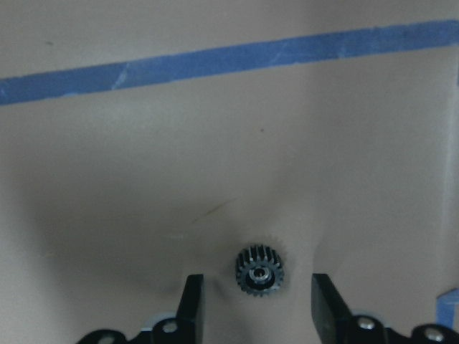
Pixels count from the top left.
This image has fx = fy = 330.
How wide is the small black gear at pixel (259, 264) where the fingers would close on it? [inches] Answer in JSON.

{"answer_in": 0.8}

Distance of the small black gear at pixel (259, 264) from the lens? [inches] Answer in JSON.

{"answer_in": 6.0}

